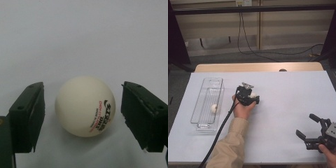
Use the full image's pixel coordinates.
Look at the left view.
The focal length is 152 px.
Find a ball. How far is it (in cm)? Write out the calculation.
Location: (85, 105)
Edge pixels: (54, 106), (115, 106)
Size in pixels = 115 - 54 = 61 px
Physical size ~ 3.7 cm
Distance from the camera = focal length * physical size / size in pixels = 152 * 3.7 / 61 = 9.2 cm
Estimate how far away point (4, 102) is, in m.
0.123
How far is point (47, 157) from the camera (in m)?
0.103
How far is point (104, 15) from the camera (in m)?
0.189
